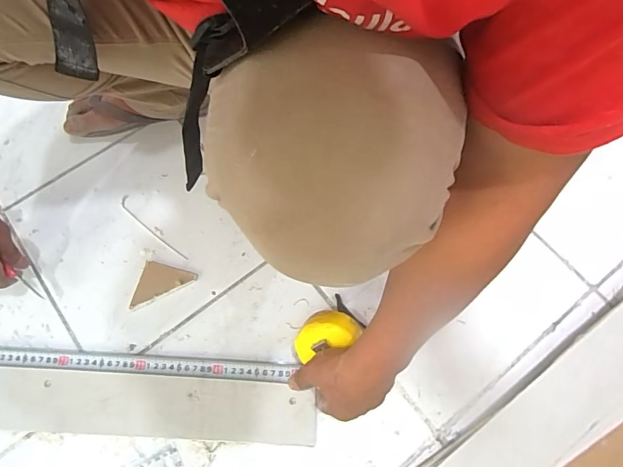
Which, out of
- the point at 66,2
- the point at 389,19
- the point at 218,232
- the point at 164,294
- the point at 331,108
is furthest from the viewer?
the point at 218,232

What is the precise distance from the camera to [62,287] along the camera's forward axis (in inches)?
19.96

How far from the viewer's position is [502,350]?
557mm

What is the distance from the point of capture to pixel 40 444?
1.445 ft

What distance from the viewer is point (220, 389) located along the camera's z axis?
481 millimetres

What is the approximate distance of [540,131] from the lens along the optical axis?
9.74 inches

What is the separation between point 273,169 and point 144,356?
1.305 ft

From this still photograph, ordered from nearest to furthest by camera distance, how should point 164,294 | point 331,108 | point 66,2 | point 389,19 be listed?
point 331,108
point 389,19
point 66,2
point 164,294

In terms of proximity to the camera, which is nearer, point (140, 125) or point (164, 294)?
point (164, 294)

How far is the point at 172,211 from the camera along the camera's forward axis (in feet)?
1.851

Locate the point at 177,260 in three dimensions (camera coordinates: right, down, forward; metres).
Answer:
(-0.189, 0.037, 0.541)

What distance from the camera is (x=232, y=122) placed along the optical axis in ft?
0.701

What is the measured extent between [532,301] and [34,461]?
66.1 centimetres

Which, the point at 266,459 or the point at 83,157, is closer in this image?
the point at 266,459

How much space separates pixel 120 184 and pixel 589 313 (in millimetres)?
671

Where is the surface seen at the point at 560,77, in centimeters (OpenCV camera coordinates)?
(12.3, -7.9, 22.3)

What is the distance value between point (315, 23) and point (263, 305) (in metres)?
0.376

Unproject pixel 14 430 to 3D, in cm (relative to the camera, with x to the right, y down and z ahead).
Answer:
(-36.0, 23.8, 44.1)

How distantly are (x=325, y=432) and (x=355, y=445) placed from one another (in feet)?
0.127

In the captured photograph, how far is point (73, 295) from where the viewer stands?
50.6cm

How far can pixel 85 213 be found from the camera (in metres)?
0.547

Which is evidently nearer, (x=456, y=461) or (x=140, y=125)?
(x=456, y=461)

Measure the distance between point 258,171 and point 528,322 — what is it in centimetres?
50.9
